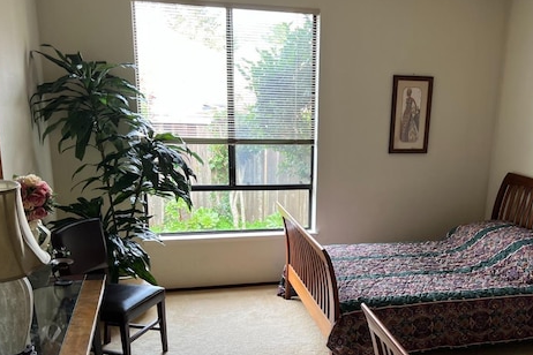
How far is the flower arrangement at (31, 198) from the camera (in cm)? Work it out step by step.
Edge pixels: (29, 174), (43, 219)
Physical size ≈ 21.4 cm
Size in the image = √((43 - 29)² + (219 - 174)²) = 47 px
Focal length ≈ 530 px
Distance = focal length × physical size / size in the image = 530 × 21.4 / 47 = 241.3 cm
